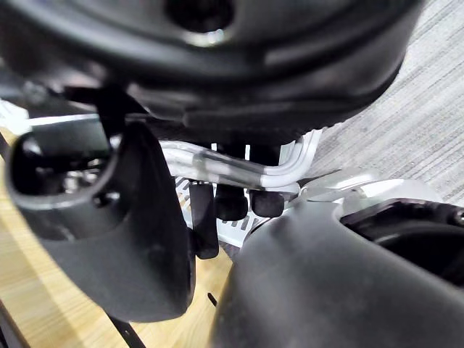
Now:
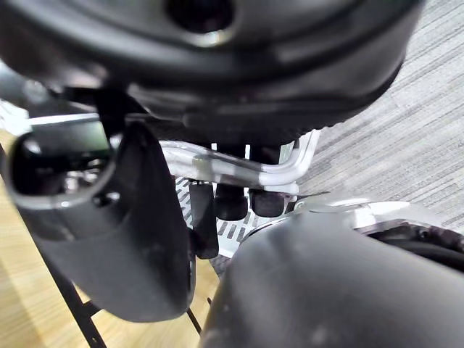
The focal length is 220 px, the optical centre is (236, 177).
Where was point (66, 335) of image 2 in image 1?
[100, 328]
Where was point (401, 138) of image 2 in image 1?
[406, 103]
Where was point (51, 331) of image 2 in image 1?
[85, 325]
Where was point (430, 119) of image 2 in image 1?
[433, 80]
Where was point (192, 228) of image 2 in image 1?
on the gripper
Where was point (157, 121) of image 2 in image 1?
on the gripper
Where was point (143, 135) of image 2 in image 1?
on the gripper
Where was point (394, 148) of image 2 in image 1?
[400, 115]
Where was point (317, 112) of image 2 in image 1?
on the gripper
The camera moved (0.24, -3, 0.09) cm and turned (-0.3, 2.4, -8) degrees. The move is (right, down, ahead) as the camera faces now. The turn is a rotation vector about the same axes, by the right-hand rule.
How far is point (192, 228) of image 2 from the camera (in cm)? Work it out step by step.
In image 1: it moves with the camera, so can't triangulate
Depth by eye: about 11.3 cm
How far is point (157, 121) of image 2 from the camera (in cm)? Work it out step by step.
In image 1: it moves with the camera, so can't triangulate
Depth by eye: about 6.6 cm
